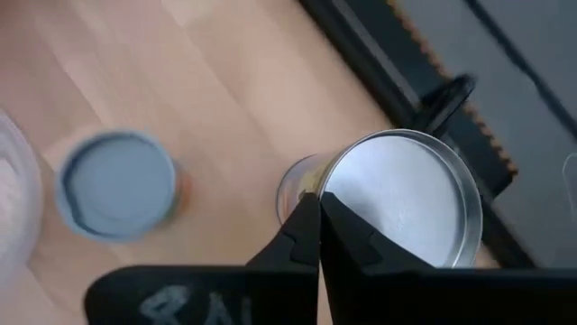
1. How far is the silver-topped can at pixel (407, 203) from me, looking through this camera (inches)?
Maybe 5.0 in.
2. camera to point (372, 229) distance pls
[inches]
About 3.1 in.
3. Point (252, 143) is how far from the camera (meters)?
I'd estimate 0.243 m.
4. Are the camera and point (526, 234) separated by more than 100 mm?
yes
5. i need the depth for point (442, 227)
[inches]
About 5.1 in from the camera.
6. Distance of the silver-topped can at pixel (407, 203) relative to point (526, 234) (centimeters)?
I get 22.0 cm.
